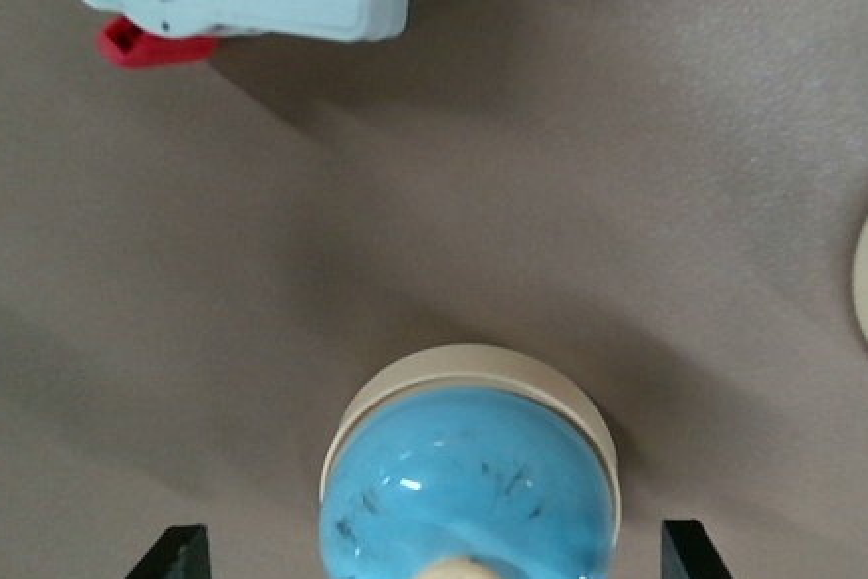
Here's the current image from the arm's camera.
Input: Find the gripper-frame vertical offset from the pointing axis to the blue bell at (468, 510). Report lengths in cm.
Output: 1.9 up
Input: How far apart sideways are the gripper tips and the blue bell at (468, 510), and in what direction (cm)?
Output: 0.8 right
